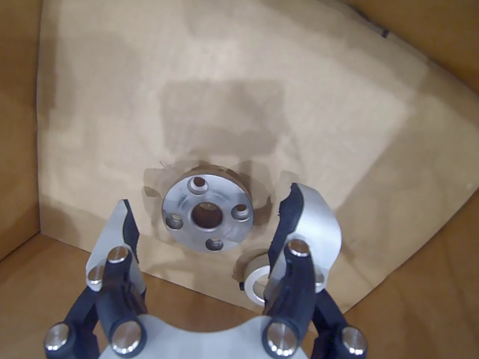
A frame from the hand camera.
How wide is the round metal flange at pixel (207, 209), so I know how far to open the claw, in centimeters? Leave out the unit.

5.4

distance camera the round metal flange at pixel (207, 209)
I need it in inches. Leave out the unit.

5.1

